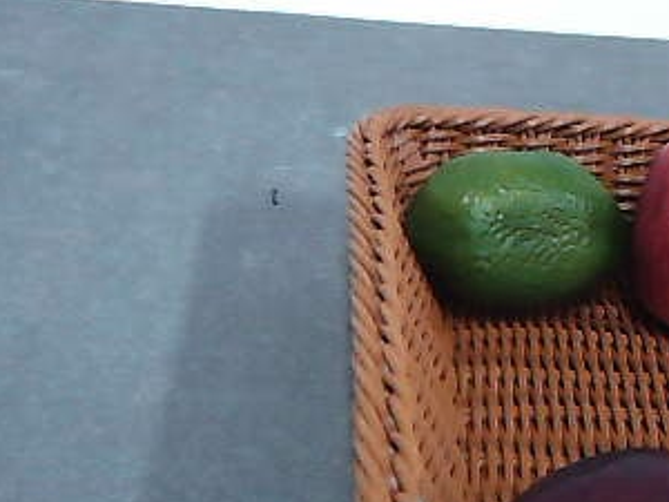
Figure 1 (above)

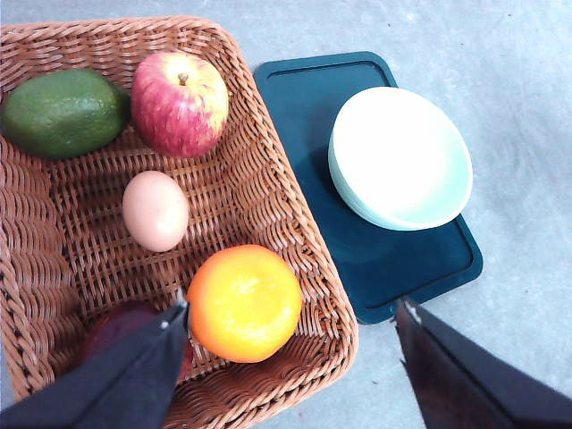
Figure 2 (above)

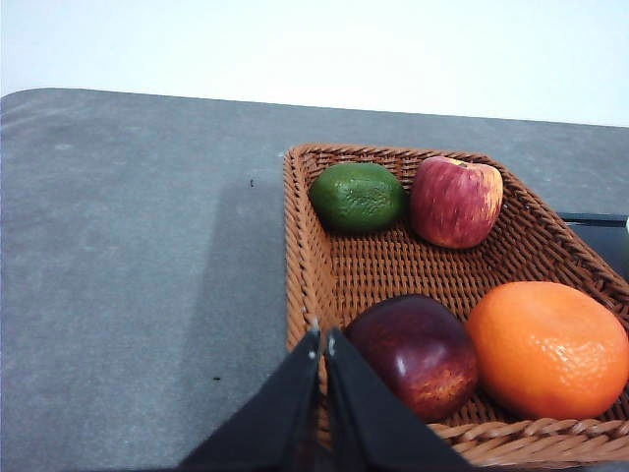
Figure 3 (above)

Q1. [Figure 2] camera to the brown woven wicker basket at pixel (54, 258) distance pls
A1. 0.271 metres

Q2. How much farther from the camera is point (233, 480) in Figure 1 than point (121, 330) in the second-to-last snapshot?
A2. 0.072 metres

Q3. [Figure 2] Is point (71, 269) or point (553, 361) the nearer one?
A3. point (71, 269)

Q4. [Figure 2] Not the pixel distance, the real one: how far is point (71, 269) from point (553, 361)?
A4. 0.443 metres

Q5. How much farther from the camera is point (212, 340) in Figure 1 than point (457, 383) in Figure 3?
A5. 0.168 metres

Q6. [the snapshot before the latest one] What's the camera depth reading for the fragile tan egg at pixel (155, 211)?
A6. 0.277 metres

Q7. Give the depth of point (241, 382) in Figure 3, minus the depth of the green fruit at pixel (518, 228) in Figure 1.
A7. -0.092 metres

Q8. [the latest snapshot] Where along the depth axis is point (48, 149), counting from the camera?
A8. 0.467 metres

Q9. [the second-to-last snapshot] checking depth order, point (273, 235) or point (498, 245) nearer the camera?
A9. point (273, 235)

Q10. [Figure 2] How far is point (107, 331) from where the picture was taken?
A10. 0.230 metres

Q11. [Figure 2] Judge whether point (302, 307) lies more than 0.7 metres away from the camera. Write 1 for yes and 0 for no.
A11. 0

